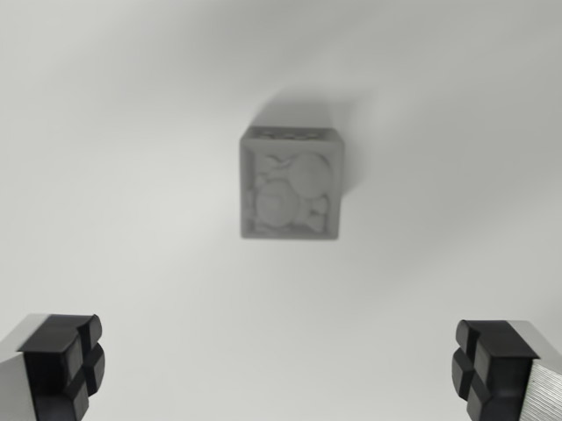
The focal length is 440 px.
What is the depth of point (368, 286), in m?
0.308
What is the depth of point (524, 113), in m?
0.270
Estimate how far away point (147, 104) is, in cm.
27.2
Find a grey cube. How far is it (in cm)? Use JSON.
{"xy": [291, 166], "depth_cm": 23.3}
